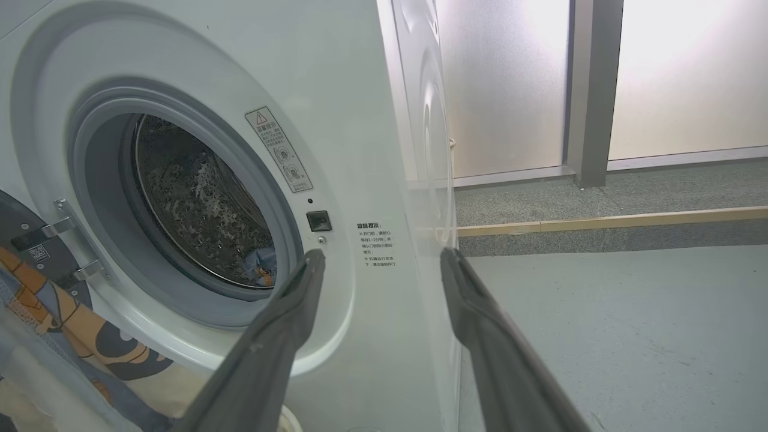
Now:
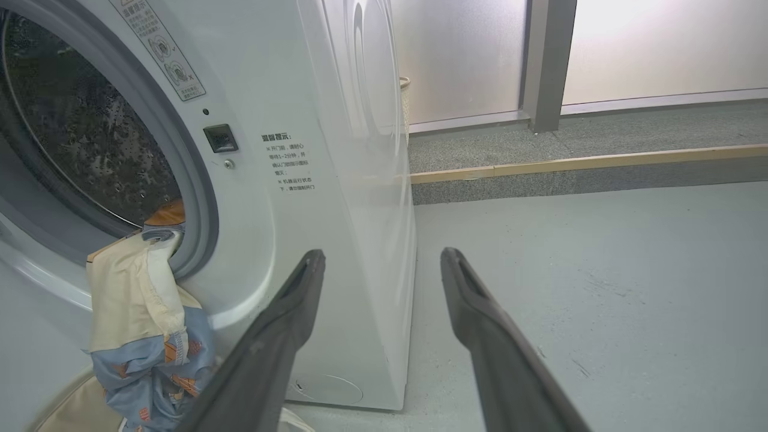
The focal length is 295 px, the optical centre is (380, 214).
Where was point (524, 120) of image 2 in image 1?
[569, 175]
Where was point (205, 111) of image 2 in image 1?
[309, 200]
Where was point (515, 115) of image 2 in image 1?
[559, 170]
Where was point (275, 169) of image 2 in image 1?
[363, 249]
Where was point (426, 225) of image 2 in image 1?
hidden
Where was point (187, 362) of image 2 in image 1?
hidden
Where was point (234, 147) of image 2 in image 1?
[328, 228]
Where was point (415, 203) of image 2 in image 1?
[461, 255]
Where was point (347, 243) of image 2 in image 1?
[418, 312]
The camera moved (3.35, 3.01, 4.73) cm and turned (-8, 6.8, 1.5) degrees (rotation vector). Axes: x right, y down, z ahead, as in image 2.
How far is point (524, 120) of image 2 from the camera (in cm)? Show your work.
Match in image 1: (569, 175)
Lens distortion: small
With the camera's turn undone = (569, 175) rotated by (8, -6.8, -1.5) degrees = (526, 132)
Shift in y = 132 - 120 = 12 px
Pixels from centre = 132 - 214 = -82 px
Depth = (focal length × move down - pixels from centre × move ahead) / shift = (295 × 3.01 - (-82) × 4.73) / 12 = (887.95 - (-387.86)) / 12 = 1275.81 / 12 = 106.3 cm
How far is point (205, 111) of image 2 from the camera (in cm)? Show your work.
Match in image 1: (309, 200)
Lens distortion: small
With the camera's turn undone = (309, 200) rotated by (8, -6.8, -1.5) degrees = (268, 159)
Shift in x = 268 - 205 = 63 px
Pixels from centre = 268 - 380 = -112 px
Depth = (focal length × move right - pixels from centre × move ahead) / shift = (295 × 3.35 - (-112) × 4.73) / 63 = (988.25 - (-529.76)) / 63 = 1518.01 / 63 = 24.1 cm
